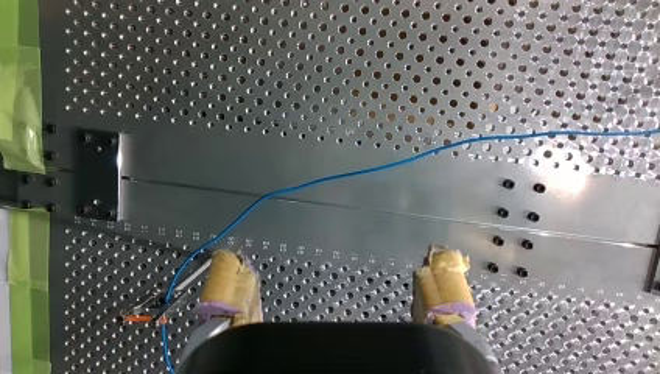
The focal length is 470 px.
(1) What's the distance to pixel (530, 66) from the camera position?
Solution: 46.1 centimetres
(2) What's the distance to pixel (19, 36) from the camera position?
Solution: 50.7 centimetres
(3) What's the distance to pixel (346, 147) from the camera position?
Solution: 49.3 centimetres
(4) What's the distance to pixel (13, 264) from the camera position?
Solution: 55.5 centimetres
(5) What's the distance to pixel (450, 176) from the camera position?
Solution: 48.8 centimetres
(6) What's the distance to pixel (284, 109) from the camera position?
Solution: 49.2 centimetres
